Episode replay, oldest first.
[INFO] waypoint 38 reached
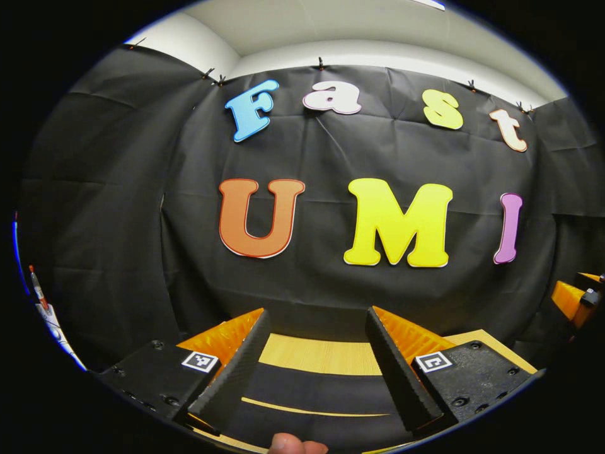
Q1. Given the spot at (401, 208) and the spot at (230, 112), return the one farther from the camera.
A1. The spot at (230, 112).

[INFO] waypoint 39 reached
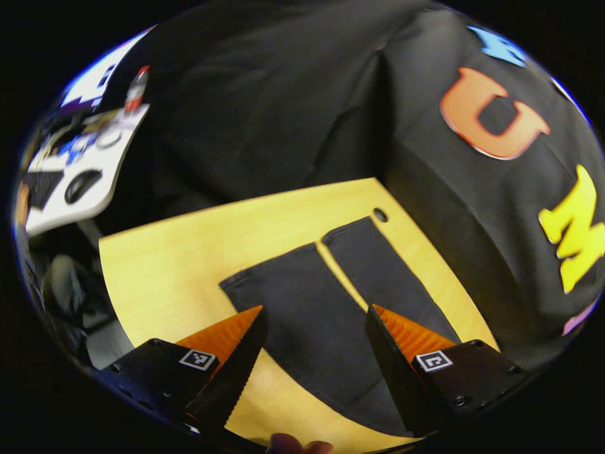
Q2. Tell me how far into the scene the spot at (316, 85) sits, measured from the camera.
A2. 518 millimetres.

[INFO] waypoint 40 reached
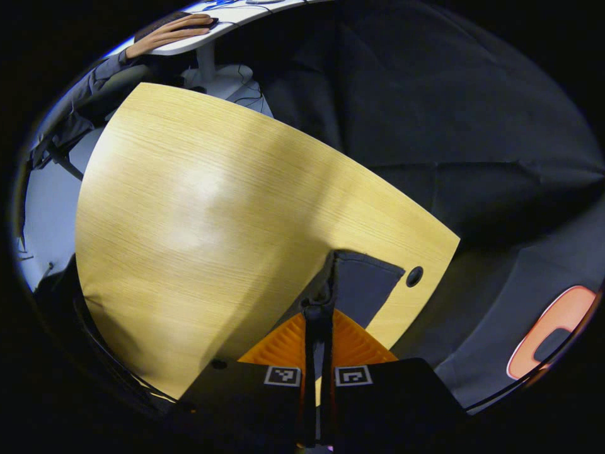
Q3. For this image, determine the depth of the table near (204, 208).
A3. 226 millimetres.

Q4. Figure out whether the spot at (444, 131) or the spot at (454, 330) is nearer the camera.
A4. The spot at (454, 330).

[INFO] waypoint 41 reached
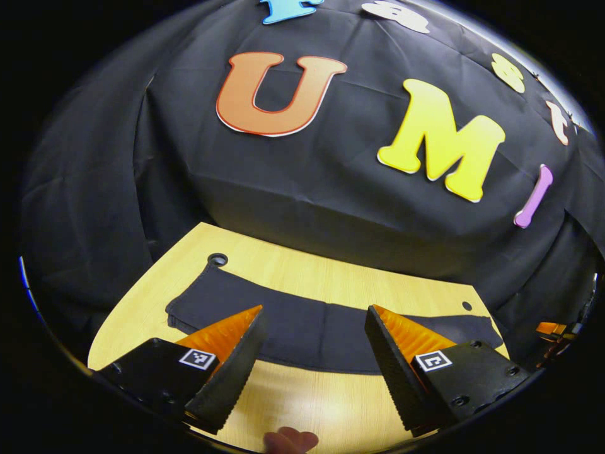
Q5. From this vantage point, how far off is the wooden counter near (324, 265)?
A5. 629 millimetres.

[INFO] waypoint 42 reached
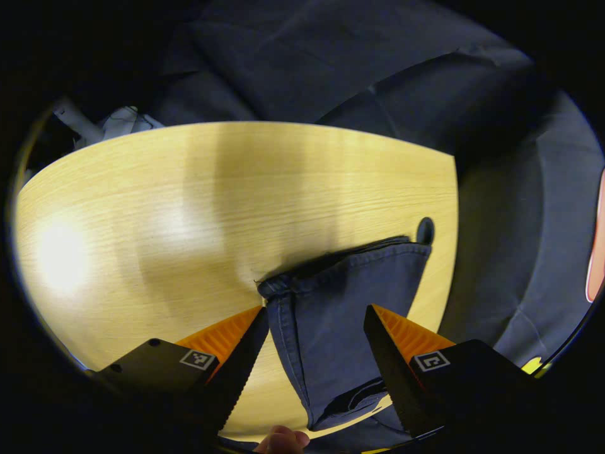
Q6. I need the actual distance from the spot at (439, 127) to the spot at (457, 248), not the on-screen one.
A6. 334 millimetres.

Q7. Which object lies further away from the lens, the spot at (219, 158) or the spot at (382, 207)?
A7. The spot at (382, 207).

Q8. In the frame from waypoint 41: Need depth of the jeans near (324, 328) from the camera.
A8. 413 millimetres.

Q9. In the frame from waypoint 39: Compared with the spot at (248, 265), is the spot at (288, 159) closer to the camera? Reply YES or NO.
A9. NO.

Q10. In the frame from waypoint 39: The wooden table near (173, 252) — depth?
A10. 256 millimetres.

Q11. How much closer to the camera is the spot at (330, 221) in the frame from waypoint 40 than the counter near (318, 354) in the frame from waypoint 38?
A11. 260 millimetres.

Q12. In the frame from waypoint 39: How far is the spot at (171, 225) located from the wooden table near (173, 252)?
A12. 55 millimetres.

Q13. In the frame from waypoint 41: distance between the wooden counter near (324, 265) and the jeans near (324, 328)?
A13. 253 millimetres.

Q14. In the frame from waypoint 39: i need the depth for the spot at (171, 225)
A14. 280 millimetres.

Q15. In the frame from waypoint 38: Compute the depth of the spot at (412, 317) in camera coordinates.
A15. 563 millimetres.

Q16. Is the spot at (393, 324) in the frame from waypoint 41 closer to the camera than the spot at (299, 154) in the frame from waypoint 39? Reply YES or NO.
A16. YES.

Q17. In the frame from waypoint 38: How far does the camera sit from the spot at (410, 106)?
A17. 663 millimetres.

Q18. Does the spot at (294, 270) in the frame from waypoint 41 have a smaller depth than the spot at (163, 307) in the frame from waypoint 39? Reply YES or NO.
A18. NO.

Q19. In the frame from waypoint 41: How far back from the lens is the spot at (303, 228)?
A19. 607 millimetres.

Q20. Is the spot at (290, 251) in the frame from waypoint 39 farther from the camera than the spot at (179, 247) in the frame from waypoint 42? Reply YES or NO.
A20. YES.

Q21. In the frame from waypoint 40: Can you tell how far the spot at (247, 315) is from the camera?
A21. 289 millimetres.

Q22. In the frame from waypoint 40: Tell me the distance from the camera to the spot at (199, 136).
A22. 197 millimetres.

